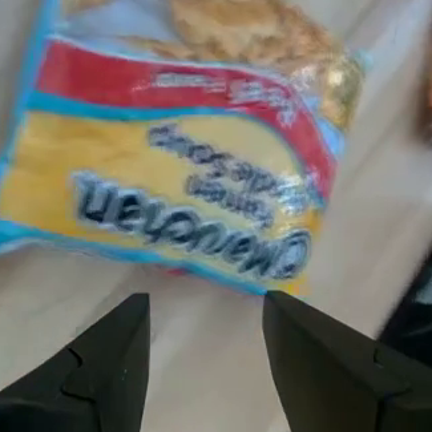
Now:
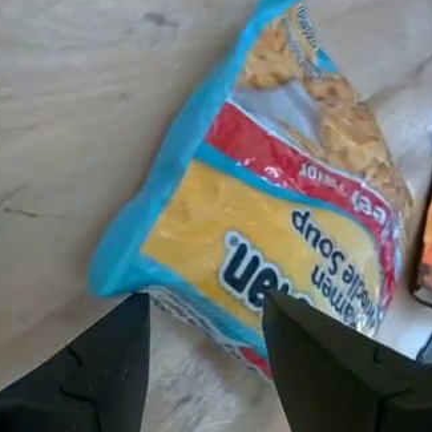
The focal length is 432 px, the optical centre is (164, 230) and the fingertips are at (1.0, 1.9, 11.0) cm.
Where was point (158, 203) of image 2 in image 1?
[0, 165]
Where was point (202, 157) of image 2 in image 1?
[36, 106]
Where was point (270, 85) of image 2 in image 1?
out of view
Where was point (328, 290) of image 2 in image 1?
[213, 195]
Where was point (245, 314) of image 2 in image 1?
[119, 241]
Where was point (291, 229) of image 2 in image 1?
[150, 148]
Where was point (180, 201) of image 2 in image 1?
[21, 157]
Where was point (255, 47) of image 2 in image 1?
out of view
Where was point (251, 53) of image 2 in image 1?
out of view
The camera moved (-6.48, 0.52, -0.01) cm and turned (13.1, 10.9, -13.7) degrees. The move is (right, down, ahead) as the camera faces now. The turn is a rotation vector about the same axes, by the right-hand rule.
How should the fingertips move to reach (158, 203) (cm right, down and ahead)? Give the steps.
Same point in image 1: (0, 165)
Lens distortion: small
With the camera's turn undone = (0, 165) rotated by (-13.1, -10.9, 13.7) degrees = (-87, 212)
Shift in x = -87 - 158 = -245 px
Pixels from centre = -87 - 164 = -251 px
Depth = (focal length · move right - pixels from centre · move ahead) / shift = (432 · (-6.48) - (-251) · (-0.01)) / (-245) = (-2799.36 - 2.51) / (-245) = -2801.87 / (-245) = 11.4 cm
Right of the camera = (x - centre x) · depth / focal length = (158 - 164) · 11.4 / 432 = -0.2 cm
Down from the camera = (y - centre y) · depth / focal length = (203 - 230) · 11.4 / 432 = -0.7 cm
Offset = (right, down, depth) - fingertips = (-0.2, -0.7, 11.4) - (1.0, 1.9, 11.0) = (-1.2, -2.6, 0.4) cm
Between the fingers? no
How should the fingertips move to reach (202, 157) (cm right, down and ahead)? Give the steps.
Same point in image 1: (36, 106)
Lens distortion: small
With the camera's turn undone = (36, 106) rotated by (-13.1, -10.9, 13.7) degrees = (-28, 165)
Shift in x = -28 - 202 = -230 px
Pixels from centre = -28 - 164 = -192 px
Depth = (focal length · move right - pixels from centre · move ahead) / shift = (432 · (-6.48) - (-192) · (-0.01)) / (-230) = (-2799.36 - 1.92) / (-230) = -2801.28 / (-230) = 12.2 cm
Right of the camera = (x - centre x) · depth / focal length = (202 - 164) · 12.2 / 432 = 1.1 cm
Down from the camera = (y - centre y) · depth / focal length = (157 - 230) · 12.2 / 432 = -2.1 cm
Offset = (right, down, depth) - fingertips = (1.1, -2.1, 12.2) - (1.0, 1.9, 11.0) = (0.1, -4.0, 1.2) cm
Between the fingers? no
